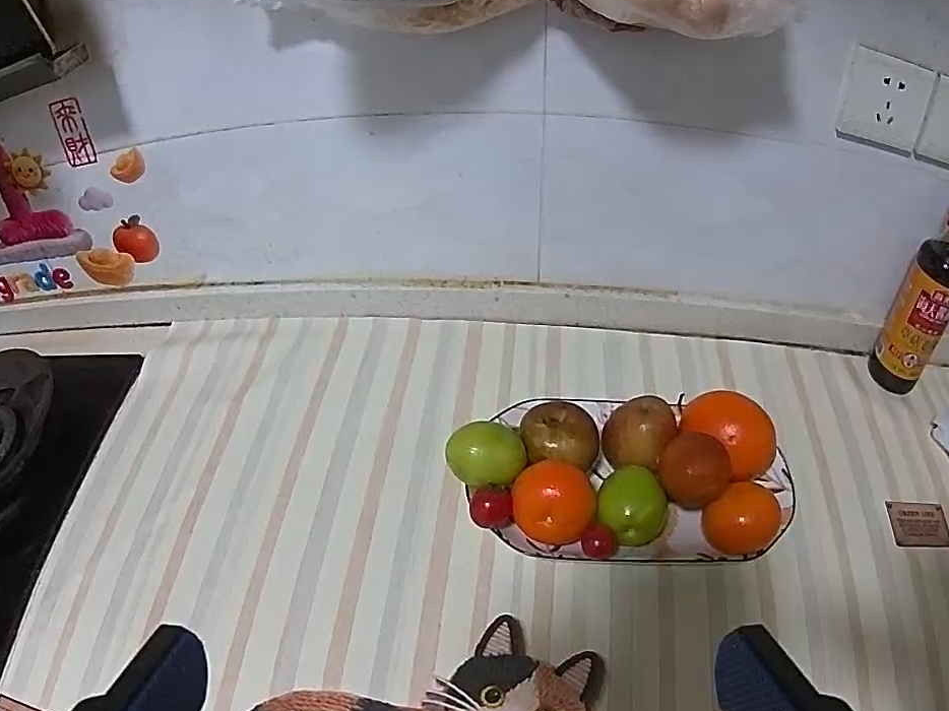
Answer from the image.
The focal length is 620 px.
1. Judging by the image, how wide do you think the green apple @ (484, 451) is? A rough figure will do. Use a full sentence.
The green apple @ (484, 451) measures 6 centimetres across.
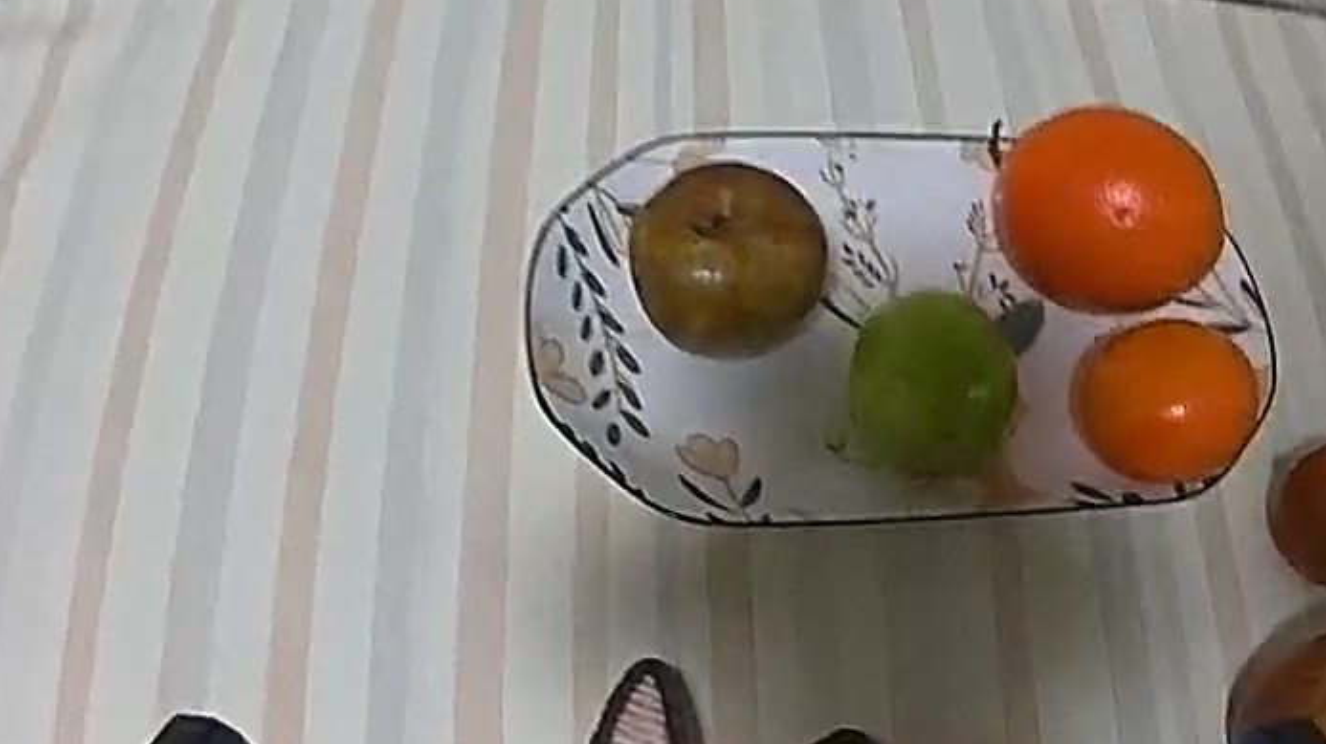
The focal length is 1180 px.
2. Judging by the image, how wide do you think the brownish fruit @ (731, 251) is? A rough figure will do. Use a full sentence.
The brownish fruit @ (731, 251) measures 6 centimetres across.
